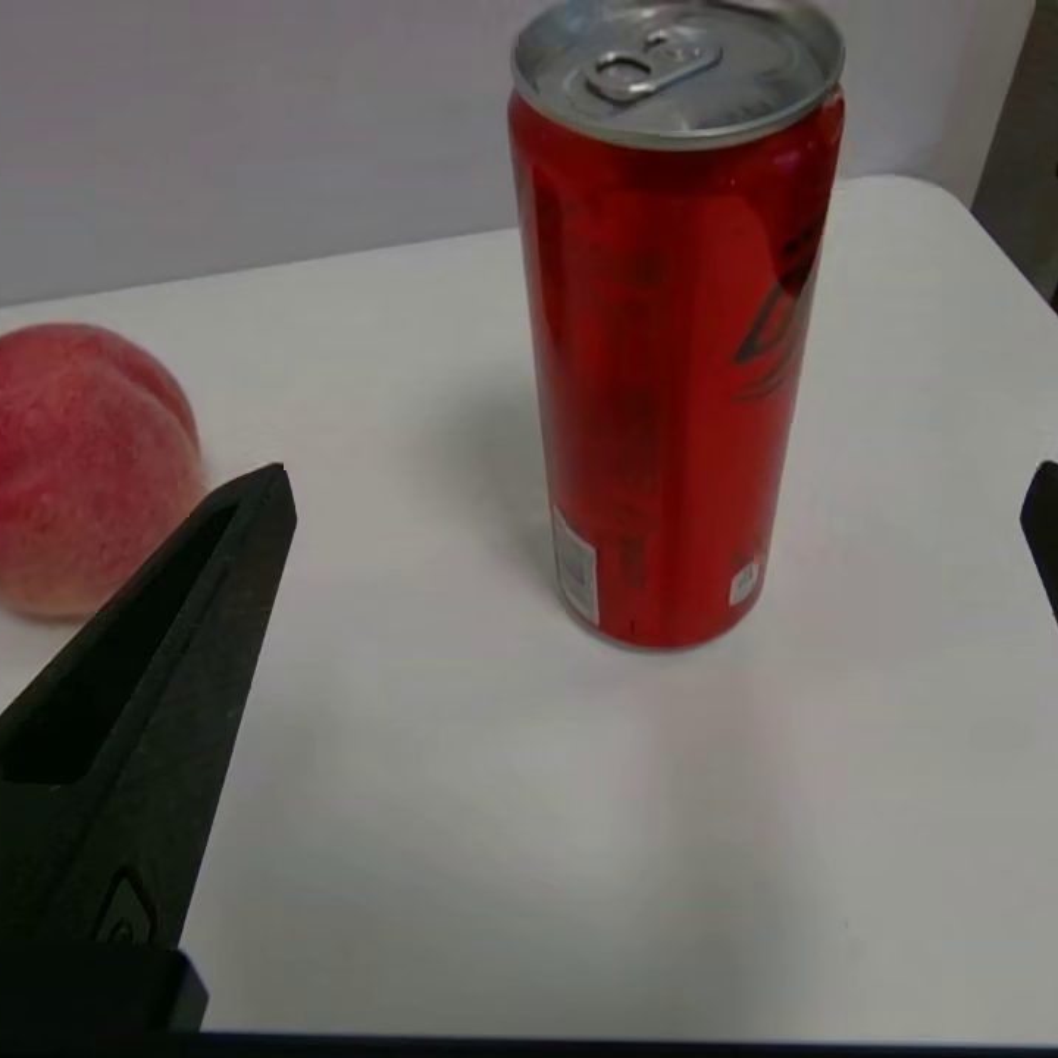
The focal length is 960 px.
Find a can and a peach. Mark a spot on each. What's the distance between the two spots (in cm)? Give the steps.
Can: at (673, 108), depth ≈ 14.8 cm
Peach: at (53, 453), depth ≈ 23.1 cm
Offset in the image plane ≈ 14.9 cm
Depth offset = 23.1 - 14.8 = 8.3 cm
Distance = sqrt(offset in the image plane^2 + depth offset^2) = sqrt(14.9^2 + 8.3^2) = 17.1 cm
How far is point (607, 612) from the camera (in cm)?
25.0
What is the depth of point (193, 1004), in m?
0.06
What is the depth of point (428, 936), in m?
0.22
